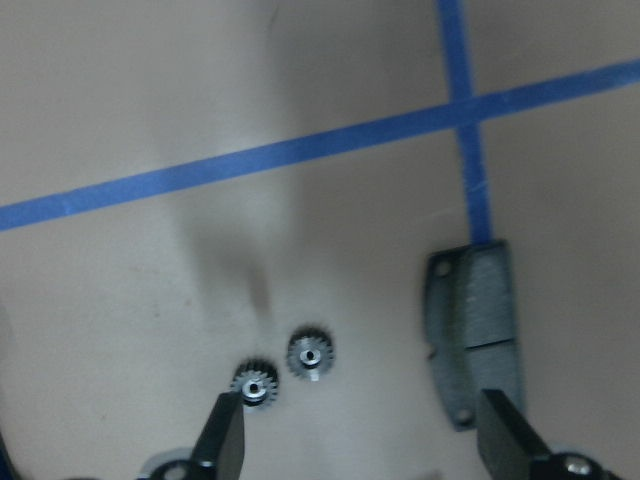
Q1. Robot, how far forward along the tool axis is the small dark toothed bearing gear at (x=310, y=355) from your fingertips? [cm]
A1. Looks like 4.6 centimeters.

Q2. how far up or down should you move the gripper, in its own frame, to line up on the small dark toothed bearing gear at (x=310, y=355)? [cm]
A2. I'd say 0.2 centimeters up.

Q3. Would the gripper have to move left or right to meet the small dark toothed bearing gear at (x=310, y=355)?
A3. Easy: left.

